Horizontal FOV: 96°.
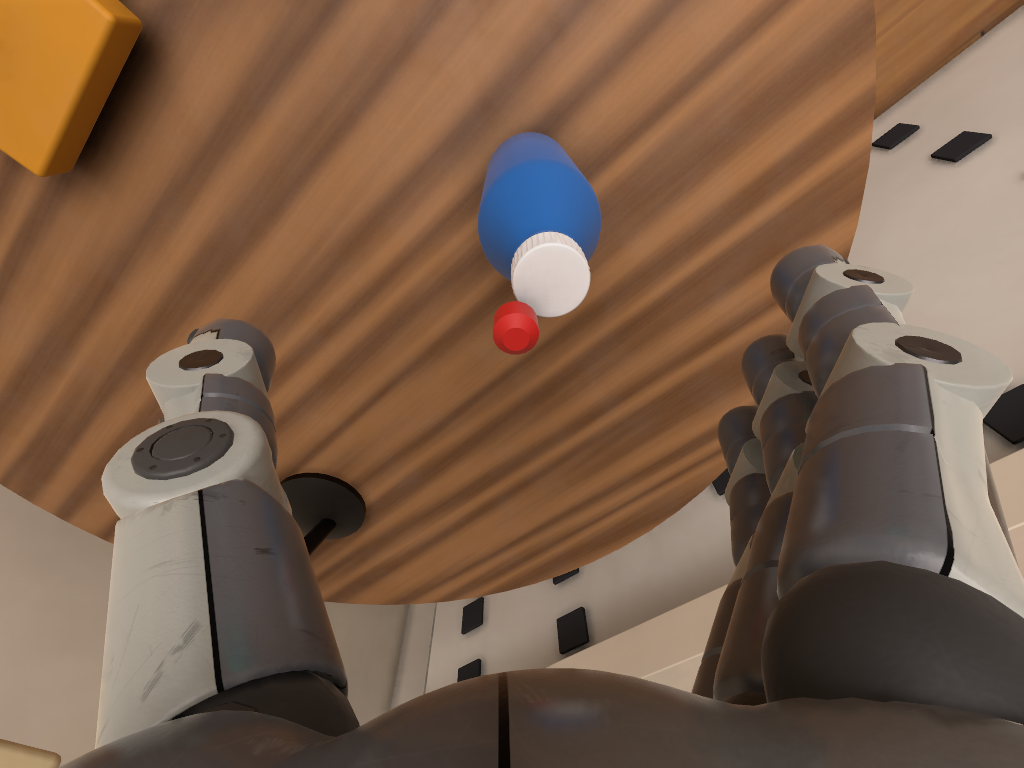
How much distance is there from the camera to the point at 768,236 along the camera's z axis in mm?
396

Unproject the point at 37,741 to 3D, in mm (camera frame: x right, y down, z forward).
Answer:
(-822, 620, 803)

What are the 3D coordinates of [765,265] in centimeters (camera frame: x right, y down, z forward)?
(22.5, -10.5, 41.1)

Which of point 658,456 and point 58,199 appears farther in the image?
point 658,456

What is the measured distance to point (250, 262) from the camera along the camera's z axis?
1.326 feet

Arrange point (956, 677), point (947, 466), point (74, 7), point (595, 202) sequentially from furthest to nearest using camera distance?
1. point (74, 7)
2. point (595, 202)
3. point (947, 466)
4. point (956, 677)

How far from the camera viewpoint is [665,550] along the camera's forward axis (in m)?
0.72

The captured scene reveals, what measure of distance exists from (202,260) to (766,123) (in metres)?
0.47

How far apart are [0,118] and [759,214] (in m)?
0.55

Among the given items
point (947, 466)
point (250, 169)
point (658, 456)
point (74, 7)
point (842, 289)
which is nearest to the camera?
point (947, 466)

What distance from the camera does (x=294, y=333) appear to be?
44.3 cm

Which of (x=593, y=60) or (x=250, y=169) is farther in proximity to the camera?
(x=250, y=169)

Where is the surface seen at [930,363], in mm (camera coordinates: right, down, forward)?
(70, -3, 78)

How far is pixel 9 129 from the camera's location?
30.7 cm

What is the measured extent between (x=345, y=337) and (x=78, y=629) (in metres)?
1.00

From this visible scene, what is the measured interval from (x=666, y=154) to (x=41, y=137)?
438 millimetres

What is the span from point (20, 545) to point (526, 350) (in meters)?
1.29

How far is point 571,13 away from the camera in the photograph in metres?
0.31

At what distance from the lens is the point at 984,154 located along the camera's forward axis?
2.474 ft

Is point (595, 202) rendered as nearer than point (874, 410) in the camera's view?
No

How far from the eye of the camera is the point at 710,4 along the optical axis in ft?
1.02

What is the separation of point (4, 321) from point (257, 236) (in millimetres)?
271

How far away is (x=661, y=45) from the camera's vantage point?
32.2cm
